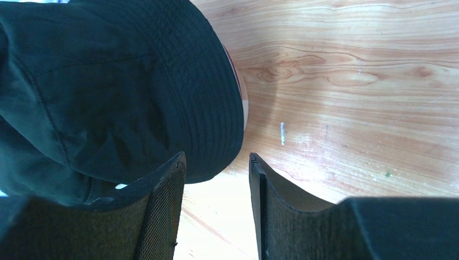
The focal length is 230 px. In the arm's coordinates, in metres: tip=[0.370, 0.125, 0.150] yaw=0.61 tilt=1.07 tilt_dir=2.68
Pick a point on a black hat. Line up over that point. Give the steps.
Black hat: pixel (120, 95)
Spot straight below the gripper: (305, 148)
Error right in the image ≈ -0.070 m
Error up in the image ≈ 0.044 m
Image right, in the arm's axes = (cos(yaw), sin(yaw)) = (cos(0.61), sin(0.61)) = (0.820, 0.573)
Image up, in the arm's axes = (-sin(yaw), cos(yaw)) = (-0.573, 0.820)
Move = error right * image right + error up * image up = -0.070 * (0.820, 0.573) + 0.044 * (-0.573, 0.820) = (-0.083, -0.004) m
Goal = tip + move = (0.370, 0.125) + (-0.083, -0.004) = (0.287, 0.121) m
Distance to move = sqrt((-0.083)^2 + (-0.004)^2) = 0.083 m
Lined up to begin with (within 0.02 m)? 0.083 >= 0.02, so no
